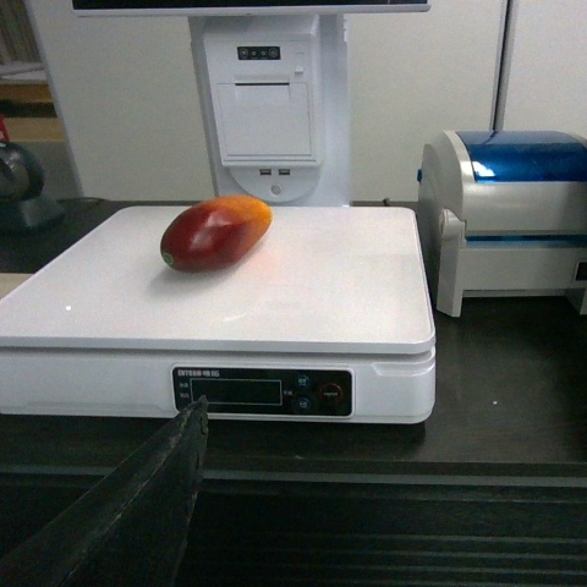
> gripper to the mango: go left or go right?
Left.
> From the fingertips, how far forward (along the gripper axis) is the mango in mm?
312 mm.
